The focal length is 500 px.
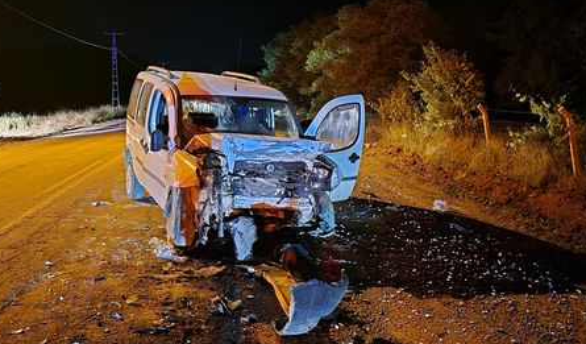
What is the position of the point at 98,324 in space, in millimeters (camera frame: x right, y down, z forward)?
(-1628, 1272, 4186)

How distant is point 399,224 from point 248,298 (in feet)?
11.6

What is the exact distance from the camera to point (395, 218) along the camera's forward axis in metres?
8.15

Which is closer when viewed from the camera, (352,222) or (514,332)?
(514,332)

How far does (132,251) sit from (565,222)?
22.0 ft

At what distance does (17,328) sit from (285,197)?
9.73 feet

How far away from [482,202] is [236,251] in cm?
577

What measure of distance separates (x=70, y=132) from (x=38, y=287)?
21.8 m

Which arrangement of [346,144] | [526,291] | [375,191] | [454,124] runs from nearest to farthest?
1. [526,291]
2. [346,144]
3. [375,191]
4. [454,124]

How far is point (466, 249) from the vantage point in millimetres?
6709

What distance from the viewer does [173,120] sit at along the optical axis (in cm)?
625

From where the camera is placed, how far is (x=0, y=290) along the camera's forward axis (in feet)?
15.6

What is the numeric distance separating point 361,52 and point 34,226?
1494 cm

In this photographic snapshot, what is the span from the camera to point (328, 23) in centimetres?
3406

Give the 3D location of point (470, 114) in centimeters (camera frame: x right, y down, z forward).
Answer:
(513, -169, 1460)

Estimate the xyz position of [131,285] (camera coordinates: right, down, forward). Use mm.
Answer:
(-1629, 1134, 5032)

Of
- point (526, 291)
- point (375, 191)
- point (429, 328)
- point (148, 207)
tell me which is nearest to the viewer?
point (429, 328)

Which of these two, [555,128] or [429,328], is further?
[555,128]

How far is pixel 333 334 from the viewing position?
14.2 feet

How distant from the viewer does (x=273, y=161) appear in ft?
18.9

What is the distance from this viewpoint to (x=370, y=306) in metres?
4.90

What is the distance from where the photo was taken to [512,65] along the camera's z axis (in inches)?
1219

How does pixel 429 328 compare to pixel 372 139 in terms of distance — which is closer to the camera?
pixel 429 328
